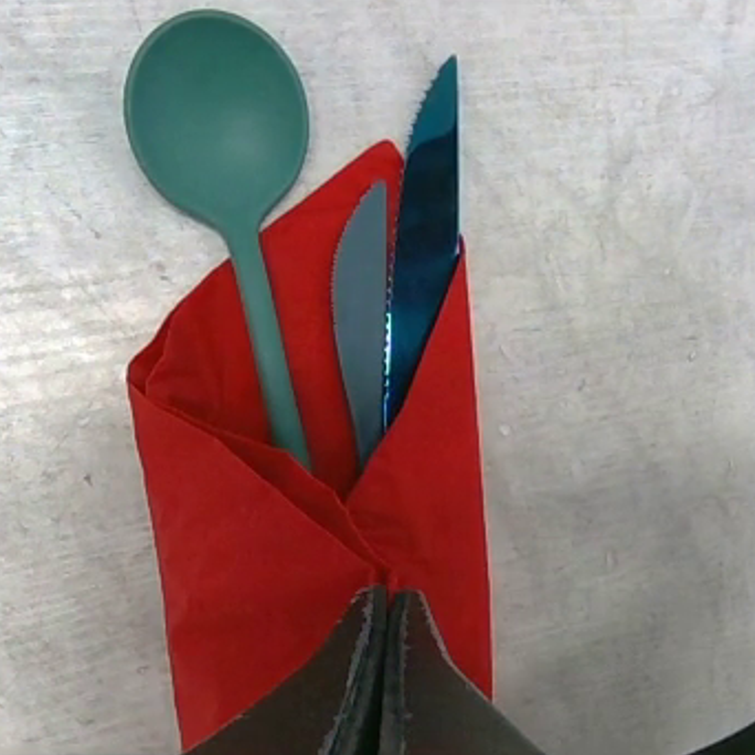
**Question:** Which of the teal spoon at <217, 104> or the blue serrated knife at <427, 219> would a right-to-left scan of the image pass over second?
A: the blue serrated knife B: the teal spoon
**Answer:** B: the teal spoon

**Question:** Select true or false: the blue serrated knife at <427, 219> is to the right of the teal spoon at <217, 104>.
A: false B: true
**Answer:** B: true

